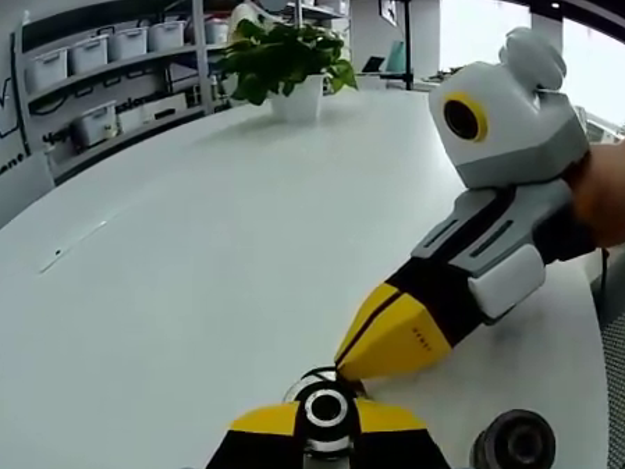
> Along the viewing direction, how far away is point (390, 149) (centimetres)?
48.6 centimetres
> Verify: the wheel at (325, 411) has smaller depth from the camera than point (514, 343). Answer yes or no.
yes
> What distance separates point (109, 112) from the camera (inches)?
65.0 inches
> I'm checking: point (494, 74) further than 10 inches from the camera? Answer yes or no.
no
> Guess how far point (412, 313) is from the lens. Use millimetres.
107 millimetres
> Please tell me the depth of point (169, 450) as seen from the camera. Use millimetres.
110 millimetres
